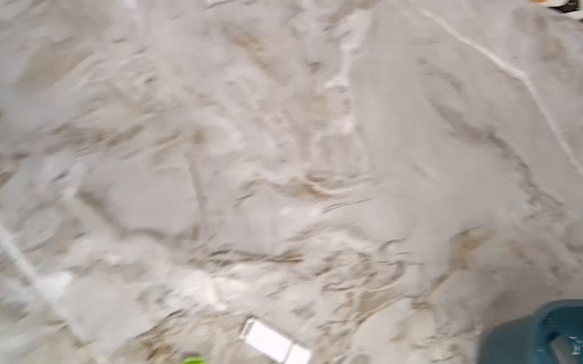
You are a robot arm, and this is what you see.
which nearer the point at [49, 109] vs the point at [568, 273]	The point at [49, 109]
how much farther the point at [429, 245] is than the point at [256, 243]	0.063 metres
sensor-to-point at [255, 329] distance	0.330 metres
